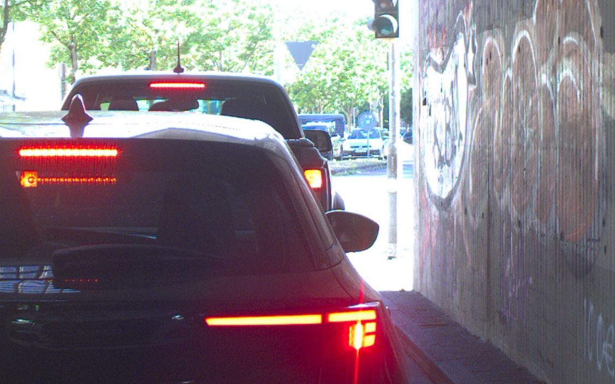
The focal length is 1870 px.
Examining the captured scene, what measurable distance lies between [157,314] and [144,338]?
73 millimetres

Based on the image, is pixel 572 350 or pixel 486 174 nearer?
pixel 572 350

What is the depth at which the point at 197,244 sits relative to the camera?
179 inches

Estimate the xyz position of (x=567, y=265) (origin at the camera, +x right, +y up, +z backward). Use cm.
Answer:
(136, -38, -989)

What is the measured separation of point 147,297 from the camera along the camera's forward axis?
175 inches

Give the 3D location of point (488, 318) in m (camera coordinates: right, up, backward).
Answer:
(1.21, -0.84, -12.59)

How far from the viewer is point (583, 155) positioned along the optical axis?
9.45 metres

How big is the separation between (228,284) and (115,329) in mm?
379

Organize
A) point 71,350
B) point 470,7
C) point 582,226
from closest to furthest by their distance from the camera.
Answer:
point 71,350, point 582,226, point 470,7

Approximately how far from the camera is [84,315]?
439 cm

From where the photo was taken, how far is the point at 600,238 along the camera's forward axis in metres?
9.10

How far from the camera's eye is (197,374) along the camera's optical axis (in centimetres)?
432

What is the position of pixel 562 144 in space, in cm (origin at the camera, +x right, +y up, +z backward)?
(136, 26, -1005)

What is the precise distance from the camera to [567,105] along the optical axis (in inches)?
391

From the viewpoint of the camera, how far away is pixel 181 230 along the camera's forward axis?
458 centimetres

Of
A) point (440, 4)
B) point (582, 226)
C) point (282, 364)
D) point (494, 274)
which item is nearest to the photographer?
point (282, 364)

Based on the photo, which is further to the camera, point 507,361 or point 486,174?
point 486,174

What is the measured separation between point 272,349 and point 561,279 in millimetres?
5834

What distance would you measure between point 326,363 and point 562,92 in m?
5.79

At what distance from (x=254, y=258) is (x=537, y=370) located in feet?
21.4

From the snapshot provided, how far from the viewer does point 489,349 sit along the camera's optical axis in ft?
39.1

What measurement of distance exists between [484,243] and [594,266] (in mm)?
3608

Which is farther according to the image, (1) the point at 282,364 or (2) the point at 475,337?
(2) the point at 475,337
